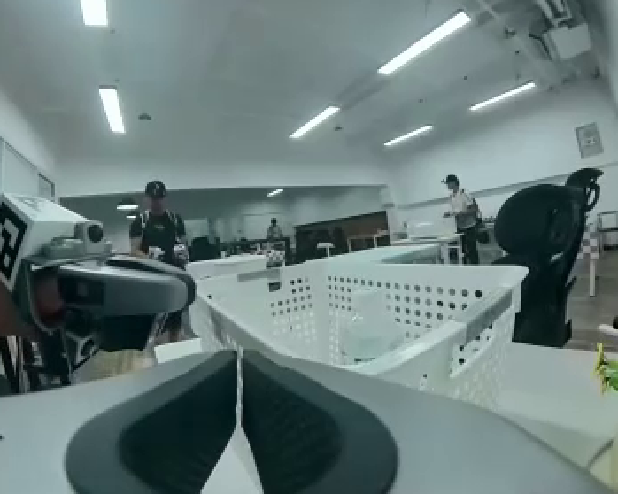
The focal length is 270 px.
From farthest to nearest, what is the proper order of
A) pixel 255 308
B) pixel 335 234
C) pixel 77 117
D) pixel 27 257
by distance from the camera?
1. pixel 335 234
2. pixel 77 117
3. pixel 255 308
4. pixel 27 257

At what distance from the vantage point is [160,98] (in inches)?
146.81

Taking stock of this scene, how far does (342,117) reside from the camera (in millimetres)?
5549

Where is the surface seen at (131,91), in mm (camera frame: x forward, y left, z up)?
(3291, 2803, 2574)

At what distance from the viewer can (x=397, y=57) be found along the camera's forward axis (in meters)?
2.701

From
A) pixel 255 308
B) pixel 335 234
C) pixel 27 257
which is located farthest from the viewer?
pixel 335 234

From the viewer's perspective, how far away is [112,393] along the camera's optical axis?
0.197 feet

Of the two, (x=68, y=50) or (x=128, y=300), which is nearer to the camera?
(x=128, y=300)

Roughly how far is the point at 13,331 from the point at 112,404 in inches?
9.54

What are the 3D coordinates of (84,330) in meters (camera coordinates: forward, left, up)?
(0.171, 0.182, -0.077)

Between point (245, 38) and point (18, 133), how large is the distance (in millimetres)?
3361

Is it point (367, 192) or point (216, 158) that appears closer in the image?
point (216, 158)

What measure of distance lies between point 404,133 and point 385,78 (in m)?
1.927

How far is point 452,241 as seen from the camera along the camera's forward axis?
3.891 meters

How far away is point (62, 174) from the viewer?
3.448 metres

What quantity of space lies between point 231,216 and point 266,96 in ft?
8.296

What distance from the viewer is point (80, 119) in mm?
3412

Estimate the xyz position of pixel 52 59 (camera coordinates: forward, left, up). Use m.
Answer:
(1.961, 3.272, 2.499)

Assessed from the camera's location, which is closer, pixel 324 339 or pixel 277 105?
pixel 324 339

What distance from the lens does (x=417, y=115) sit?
5.723 meters

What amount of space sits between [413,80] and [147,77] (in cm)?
469.1

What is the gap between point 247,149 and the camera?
16.774 ft

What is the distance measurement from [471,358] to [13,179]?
3991 mm
